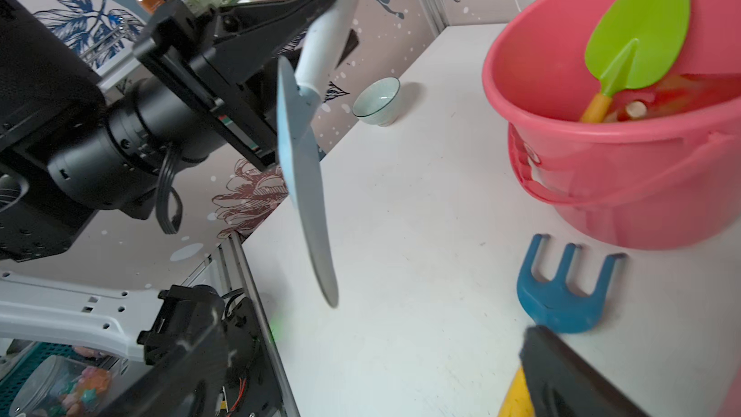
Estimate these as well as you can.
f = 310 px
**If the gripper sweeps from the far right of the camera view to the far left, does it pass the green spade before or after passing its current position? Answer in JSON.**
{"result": "before"}

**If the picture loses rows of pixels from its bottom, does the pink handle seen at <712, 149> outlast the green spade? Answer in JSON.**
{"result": "no"}

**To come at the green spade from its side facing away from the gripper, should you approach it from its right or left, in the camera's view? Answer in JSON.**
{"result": "right"}

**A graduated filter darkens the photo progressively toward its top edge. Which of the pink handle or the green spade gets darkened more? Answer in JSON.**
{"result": "the green spade"}

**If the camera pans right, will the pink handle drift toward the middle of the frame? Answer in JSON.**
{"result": "yes"}

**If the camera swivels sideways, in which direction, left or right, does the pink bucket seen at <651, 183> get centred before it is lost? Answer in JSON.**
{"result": "right"}

